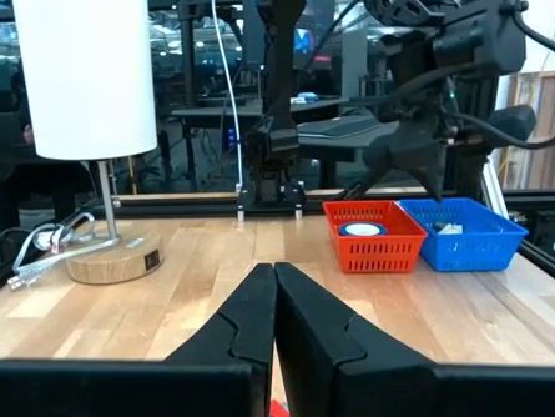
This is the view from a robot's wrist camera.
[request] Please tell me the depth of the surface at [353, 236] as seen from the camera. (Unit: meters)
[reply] 0.535
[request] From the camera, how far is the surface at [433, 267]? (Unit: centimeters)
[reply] 56.5
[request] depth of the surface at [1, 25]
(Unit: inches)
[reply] 127.9
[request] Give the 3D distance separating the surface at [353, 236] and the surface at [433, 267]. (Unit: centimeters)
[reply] 12.2
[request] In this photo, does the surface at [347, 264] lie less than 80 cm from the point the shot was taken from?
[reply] Yes.
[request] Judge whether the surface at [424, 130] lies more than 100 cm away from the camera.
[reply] No.
